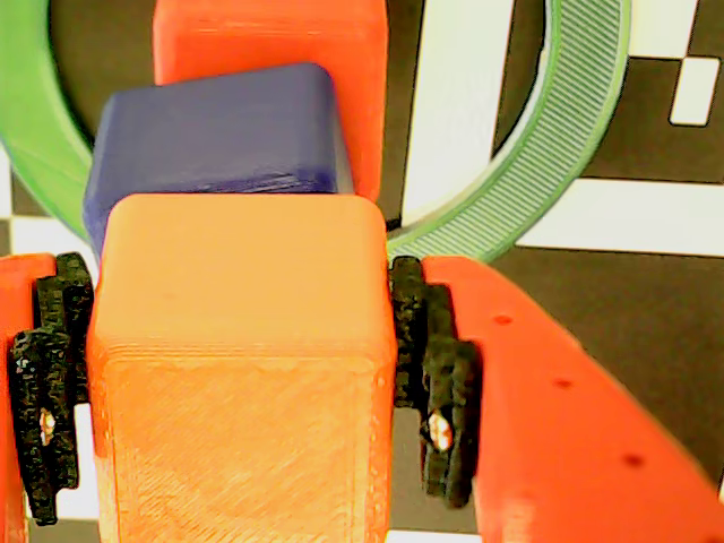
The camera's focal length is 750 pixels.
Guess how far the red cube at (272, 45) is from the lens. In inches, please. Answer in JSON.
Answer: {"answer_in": 3.8}
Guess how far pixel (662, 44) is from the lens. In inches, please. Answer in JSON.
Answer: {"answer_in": 4.2}
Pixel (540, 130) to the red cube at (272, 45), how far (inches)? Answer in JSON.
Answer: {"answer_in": 1.7}
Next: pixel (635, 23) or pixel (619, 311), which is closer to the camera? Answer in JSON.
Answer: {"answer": "pixel (635, 23)"}
